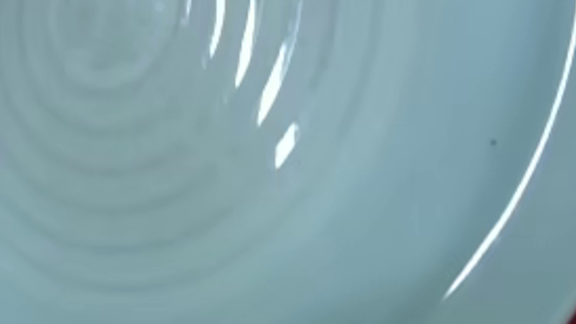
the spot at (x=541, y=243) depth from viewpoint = 91 mm
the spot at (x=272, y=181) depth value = 118 mm
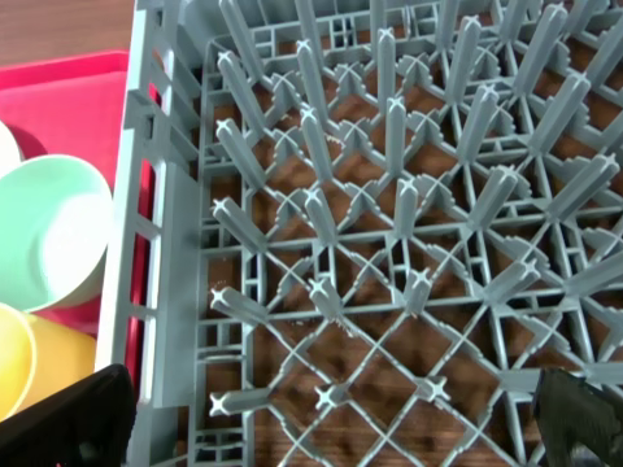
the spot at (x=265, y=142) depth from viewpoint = 359 mm
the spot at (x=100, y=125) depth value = 392 mm
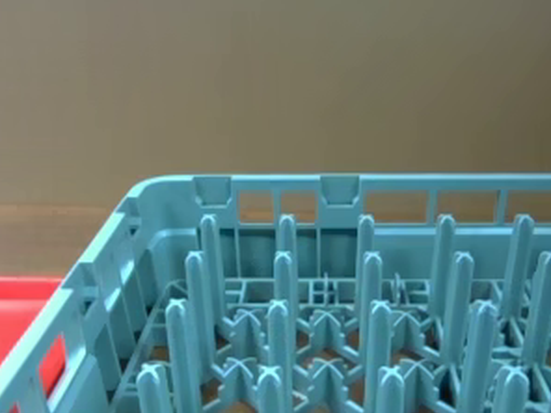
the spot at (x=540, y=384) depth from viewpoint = 361 mm
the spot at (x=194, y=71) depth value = 603 mm
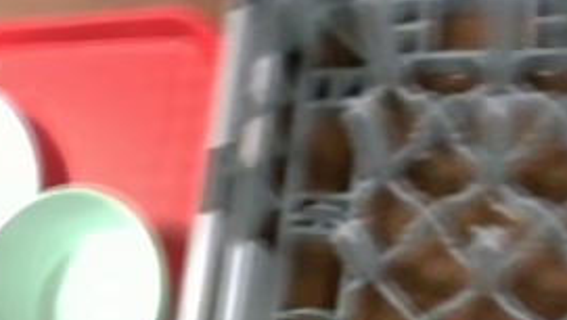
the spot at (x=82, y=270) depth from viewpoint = 387 mm
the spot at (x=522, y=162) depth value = 356 mm
